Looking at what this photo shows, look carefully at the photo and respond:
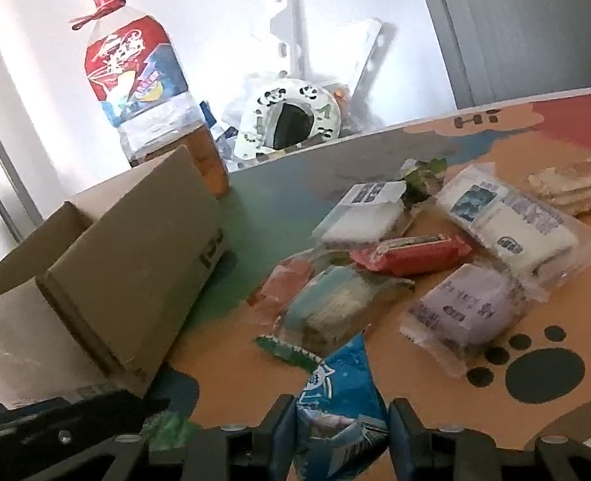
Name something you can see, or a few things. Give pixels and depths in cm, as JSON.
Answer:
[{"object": "blue pack", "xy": [338, 415], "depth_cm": 12.5}]

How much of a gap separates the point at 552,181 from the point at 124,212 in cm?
27.2

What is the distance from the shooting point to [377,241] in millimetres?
304

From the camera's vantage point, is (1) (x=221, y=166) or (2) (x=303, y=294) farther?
(1) (x=221, y=166)

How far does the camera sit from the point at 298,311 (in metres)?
0.262

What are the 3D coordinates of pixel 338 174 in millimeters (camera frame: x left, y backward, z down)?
(-43, -488, -68)

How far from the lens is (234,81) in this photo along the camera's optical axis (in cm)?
205.3

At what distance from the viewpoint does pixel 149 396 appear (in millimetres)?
283

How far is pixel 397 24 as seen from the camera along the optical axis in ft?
5.671

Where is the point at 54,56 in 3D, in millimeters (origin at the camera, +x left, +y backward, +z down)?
(1306, -2230, -1010)

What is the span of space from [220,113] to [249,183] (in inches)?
66.82

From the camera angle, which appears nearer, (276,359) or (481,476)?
(481,476)

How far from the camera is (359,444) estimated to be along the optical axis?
0.392ft

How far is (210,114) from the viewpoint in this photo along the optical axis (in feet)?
7.082

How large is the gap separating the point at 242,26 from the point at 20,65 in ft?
4.647

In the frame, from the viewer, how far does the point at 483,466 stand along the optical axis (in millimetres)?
75

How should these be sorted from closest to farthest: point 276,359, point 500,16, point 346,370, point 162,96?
point 346,370, point 276,359, point 162,96, point 500,16

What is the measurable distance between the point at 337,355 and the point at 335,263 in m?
0.165
